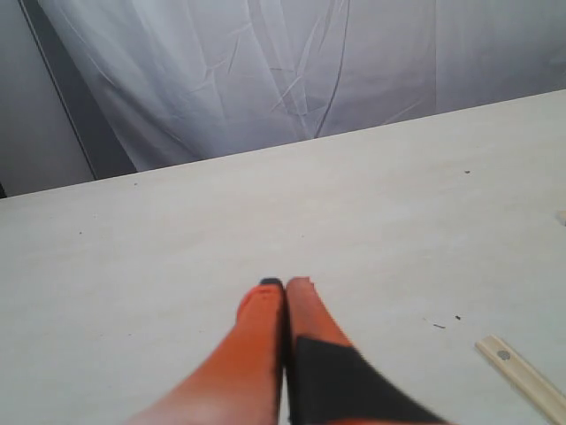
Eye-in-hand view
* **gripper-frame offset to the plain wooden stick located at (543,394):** right 16.4 cm, down 14.5 cm, forward 11.5 cm
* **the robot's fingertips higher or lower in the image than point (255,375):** higher
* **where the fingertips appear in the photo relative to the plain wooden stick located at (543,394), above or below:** above
